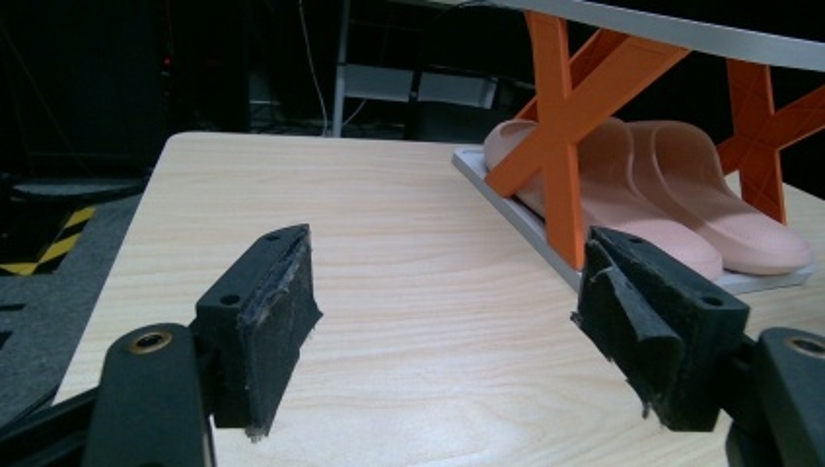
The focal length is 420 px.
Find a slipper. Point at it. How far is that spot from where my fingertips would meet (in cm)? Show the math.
Where the fingertips would meet: at (448, 261), depth ≈ 11.4 cm
Slipper: at (678, 170), depth ≈ 36.5 cm
Forward = object depth − fingertip depth = 36.5 − 11.4 = 25.1 cm
Right of the fingertips ≈ 22.1 cm
Down from the fingertips ≈ -6.3 cm
Straight-line distance = √(forward² + right² + down²) = √(25.1² + 22.1² + (-6.3)²) = 34.0 cm
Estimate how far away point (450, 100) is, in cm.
201.0
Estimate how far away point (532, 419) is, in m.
0.203
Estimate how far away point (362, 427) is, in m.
0.185
